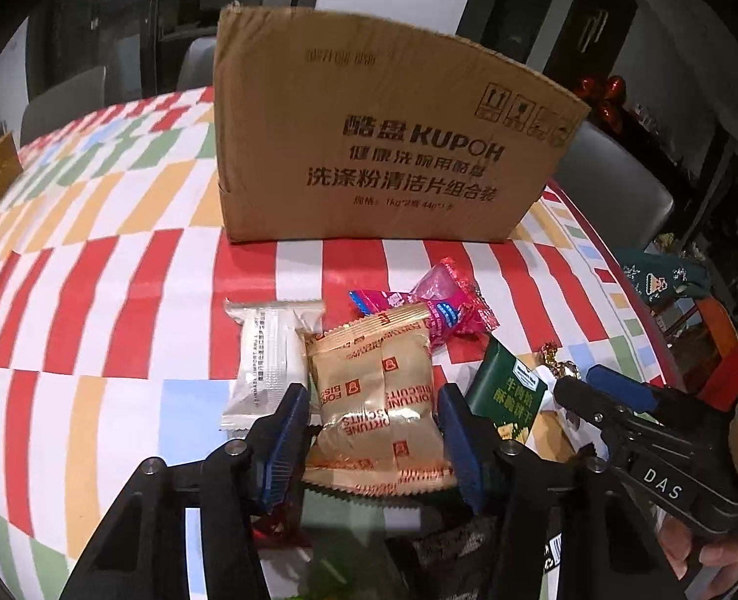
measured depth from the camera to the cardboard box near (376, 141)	15 cm
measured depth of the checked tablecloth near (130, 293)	15 cm
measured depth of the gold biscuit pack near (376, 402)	11 cm
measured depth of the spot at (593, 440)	15 cm
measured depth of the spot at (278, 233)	19 cm
